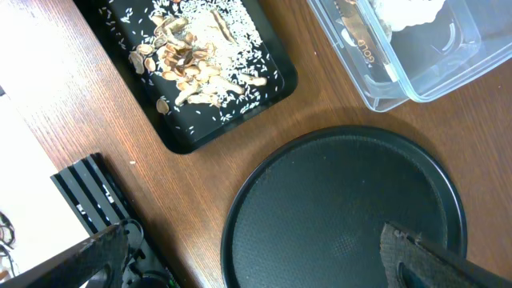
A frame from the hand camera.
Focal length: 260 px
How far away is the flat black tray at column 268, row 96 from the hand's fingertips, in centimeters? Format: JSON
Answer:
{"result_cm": 28.3}
